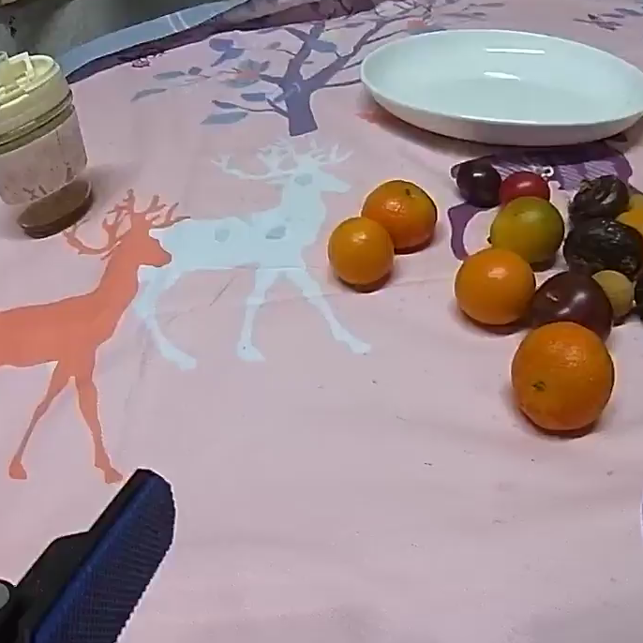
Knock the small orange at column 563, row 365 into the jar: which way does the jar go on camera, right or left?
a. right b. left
b
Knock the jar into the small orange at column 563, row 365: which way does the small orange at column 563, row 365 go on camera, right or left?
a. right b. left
a
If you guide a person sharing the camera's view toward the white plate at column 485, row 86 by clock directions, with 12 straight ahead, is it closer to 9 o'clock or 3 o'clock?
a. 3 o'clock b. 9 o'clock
a
